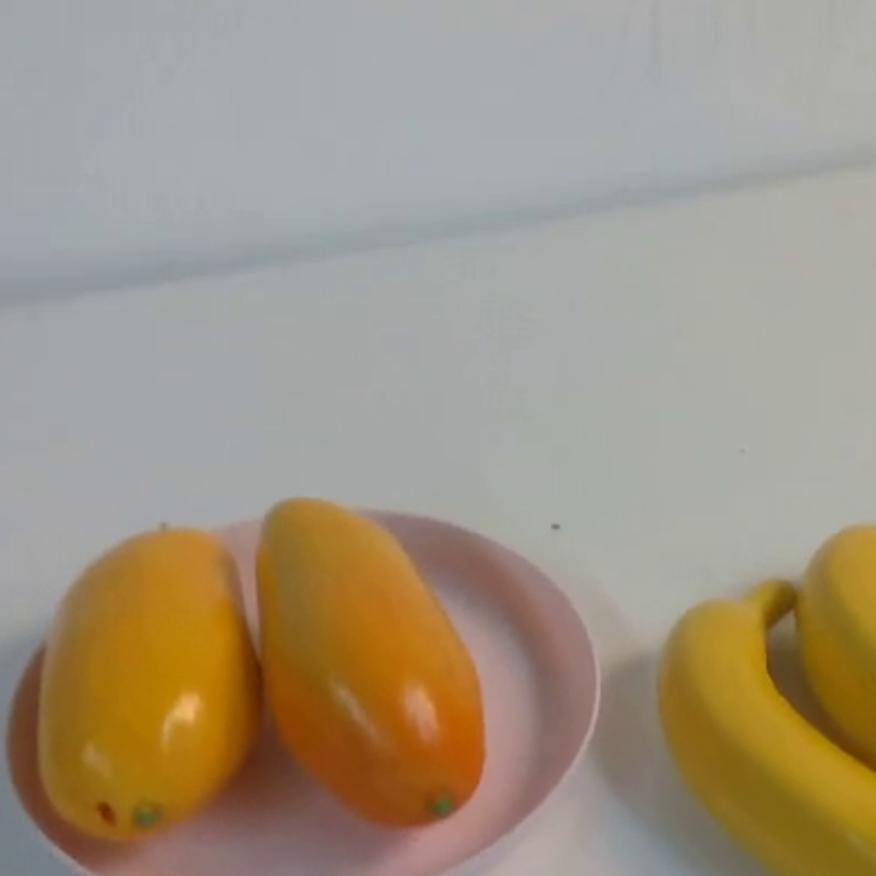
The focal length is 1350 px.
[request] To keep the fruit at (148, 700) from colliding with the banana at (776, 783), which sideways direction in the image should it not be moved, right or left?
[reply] right
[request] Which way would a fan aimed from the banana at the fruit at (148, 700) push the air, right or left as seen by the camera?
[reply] left
